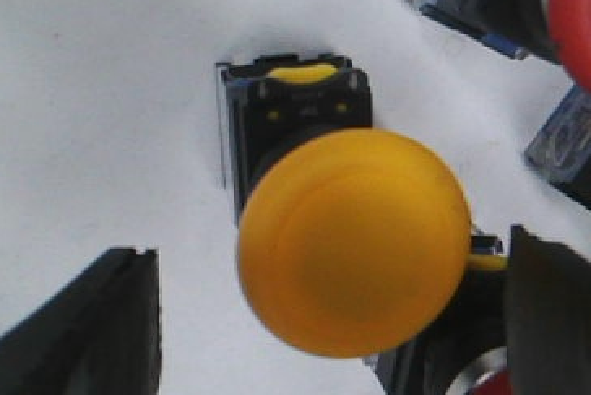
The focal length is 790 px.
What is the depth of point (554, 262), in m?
0.110
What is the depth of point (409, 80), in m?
0.204
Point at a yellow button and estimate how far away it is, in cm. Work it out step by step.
Position in the image: (354, 243)
Edges: (239, 243), (470, 243)
Size in the image = 470 - 239 = 231 px
Physical size: about 3.8 cm
Distance from the camera = focal length * physical size / size in the image = 790 * 3.8 / 231 = 13.0 cm
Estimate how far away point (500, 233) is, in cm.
22.3
